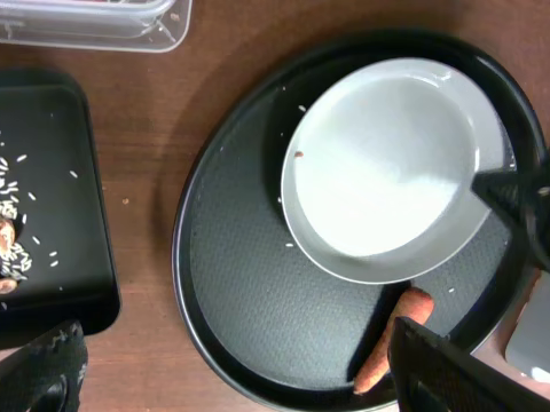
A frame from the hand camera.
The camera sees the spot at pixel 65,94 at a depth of 248 millimeters.
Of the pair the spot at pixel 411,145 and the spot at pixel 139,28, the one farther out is the spot at pixel 411,145.
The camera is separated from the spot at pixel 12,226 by 256 millimeters.
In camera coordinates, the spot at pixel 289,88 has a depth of 289 millimeters.
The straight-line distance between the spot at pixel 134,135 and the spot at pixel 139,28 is 75 millimeters.
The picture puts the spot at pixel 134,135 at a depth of 272 millimeters.
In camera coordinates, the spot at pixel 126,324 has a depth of 309 millimeters.
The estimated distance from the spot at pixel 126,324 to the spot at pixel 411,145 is 294 millimeters.
